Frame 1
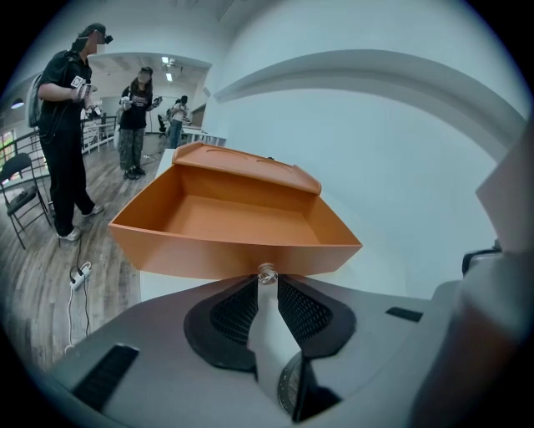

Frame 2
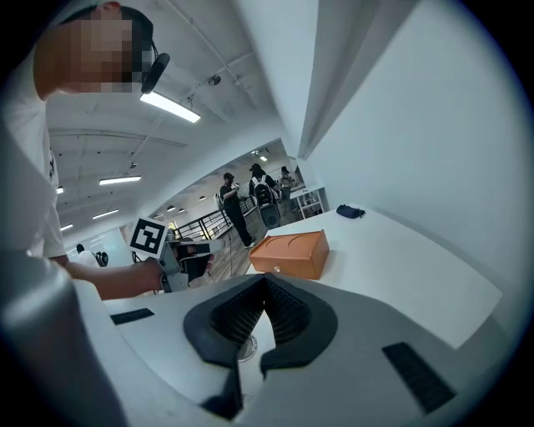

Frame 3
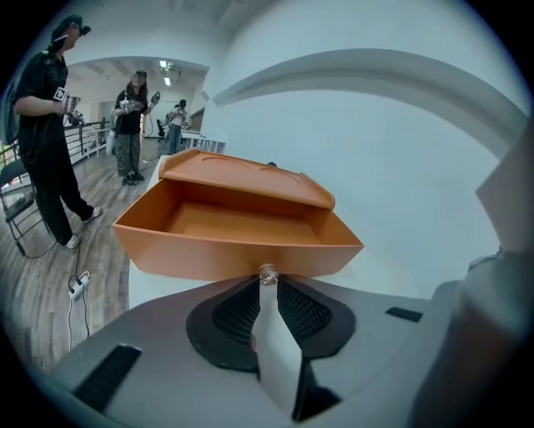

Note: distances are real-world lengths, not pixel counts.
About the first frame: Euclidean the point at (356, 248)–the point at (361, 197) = 537 mm.
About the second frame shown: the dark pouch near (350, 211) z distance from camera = 551 mm.
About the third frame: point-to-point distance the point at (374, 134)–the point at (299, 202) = 608 mm.
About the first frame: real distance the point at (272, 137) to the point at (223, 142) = 1186 mm.
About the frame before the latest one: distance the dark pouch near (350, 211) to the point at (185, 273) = 673 mm.
